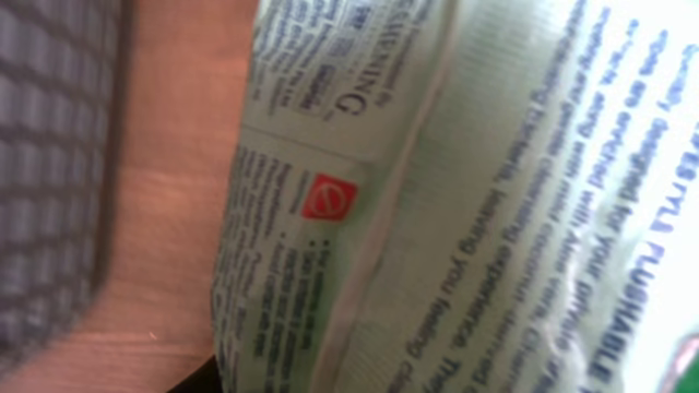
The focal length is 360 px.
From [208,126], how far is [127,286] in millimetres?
176

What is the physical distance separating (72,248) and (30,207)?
5.7 centimetres

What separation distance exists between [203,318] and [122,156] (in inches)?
6.89

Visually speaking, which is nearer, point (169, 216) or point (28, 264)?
point (28, 264)

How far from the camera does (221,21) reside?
335 mm

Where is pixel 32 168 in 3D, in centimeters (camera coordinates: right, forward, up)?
(-20.4, 22.5, 1.8)

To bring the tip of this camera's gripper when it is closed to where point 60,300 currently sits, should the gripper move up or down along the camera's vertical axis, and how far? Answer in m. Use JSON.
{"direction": "down", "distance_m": 0.045}

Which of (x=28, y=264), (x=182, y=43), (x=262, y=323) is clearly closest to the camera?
(x=262, y=323)

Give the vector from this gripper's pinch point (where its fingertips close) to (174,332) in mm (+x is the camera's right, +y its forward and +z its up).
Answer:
(-172, 251, -99)

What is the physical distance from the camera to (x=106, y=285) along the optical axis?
0.34 metres

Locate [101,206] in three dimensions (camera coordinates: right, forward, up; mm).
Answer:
(-242, 340, -9)

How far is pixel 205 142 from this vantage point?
1.113 feet

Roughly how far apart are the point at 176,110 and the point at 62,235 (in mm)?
144

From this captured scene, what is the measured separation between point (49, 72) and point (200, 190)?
144 millimetres

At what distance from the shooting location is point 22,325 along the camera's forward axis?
9.26 inches

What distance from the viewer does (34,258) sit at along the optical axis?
0.772 ft

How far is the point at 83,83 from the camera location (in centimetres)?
26.2

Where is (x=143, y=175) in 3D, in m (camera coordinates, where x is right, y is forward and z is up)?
(-0.200, 0.341, 0.021)

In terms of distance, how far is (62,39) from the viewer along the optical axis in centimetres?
23.7

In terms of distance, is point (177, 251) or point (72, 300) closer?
point (72, 300)

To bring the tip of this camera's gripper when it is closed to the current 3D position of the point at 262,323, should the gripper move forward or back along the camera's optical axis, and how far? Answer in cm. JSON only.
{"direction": "back", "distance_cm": 2.2}

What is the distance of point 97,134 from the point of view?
0.29m

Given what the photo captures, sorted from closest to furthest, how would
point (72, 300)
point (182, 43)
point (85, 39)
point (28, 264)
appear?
point (28, 264)
point (85, 39)
point (72, 300)
point (182, 43)

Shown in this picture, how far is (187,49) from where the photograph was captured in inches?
13.24

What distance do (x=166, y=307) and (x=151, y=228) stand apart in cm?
7.9

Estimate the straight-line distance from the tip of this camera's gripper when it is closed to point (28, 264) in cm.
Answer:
25.2

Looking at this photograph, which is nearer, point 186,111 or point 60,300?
point 60,300
